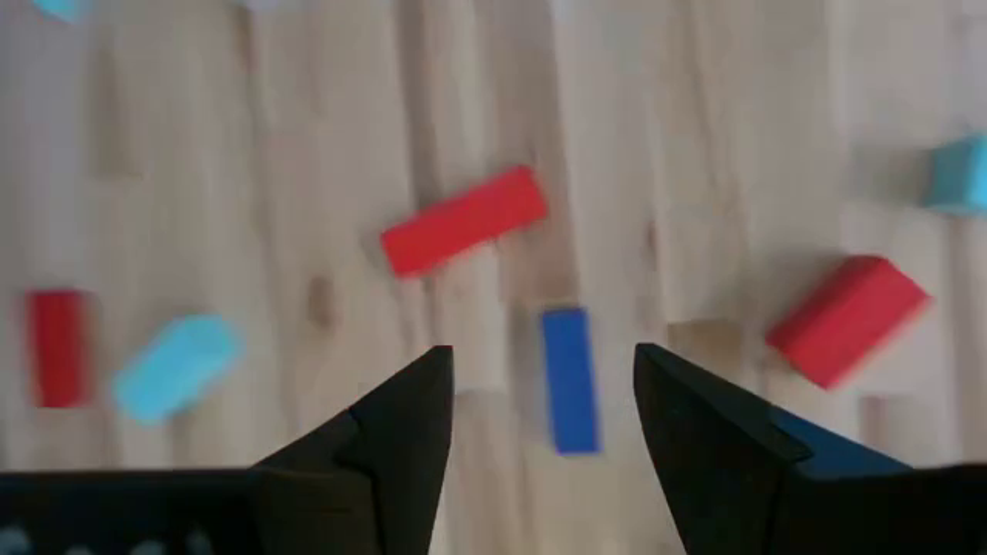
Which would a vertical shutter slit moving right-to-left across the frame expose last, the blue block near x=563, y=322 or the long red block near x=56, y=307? The long red block.
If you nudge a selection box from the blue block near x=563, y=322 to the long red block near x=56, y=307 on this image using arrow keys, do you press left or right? Left.
